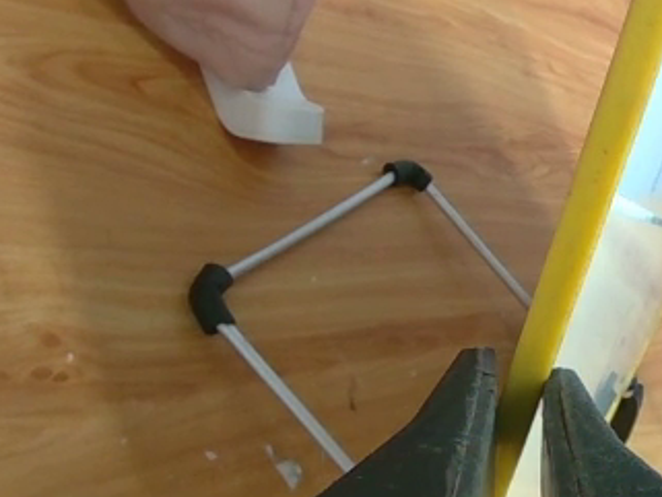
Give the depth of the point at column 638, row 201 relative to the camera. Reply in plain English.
About 5.4 inches.
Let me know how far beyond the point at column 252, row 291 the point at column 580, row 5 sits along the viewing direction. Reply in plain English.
by 13.9 inches
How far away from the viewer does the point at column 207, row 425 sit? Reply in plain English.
Looks like 11.5 inches.
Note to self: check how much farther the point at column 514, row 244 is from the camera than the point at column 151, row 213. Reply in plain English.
That's about 5.6 inches.
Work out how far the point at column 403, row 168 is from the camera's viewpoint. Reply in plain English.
16.3 inches, roughly.
